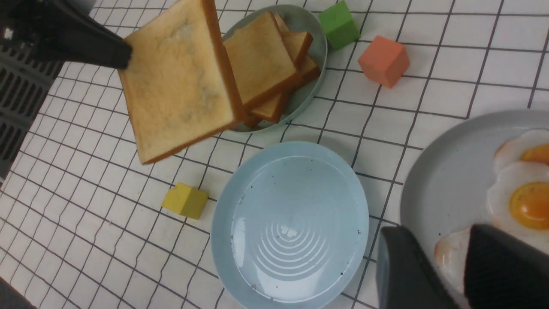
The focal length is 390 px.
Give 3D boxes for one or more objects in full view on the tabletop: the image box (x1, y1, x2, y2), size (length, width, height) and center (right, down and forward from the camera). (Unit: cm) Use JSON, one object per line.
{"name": "orange cube", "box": [358, 36, 410, 88], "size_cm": [4.1, 3.9, 3.4], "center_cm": [12.1, -9.6, 42.4]}
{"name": "yellow cube", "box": [162, 183, 208, 220], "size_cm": [3.7, 3.5, 3.4], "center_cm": [-11.1, 5.9, 49.4]}

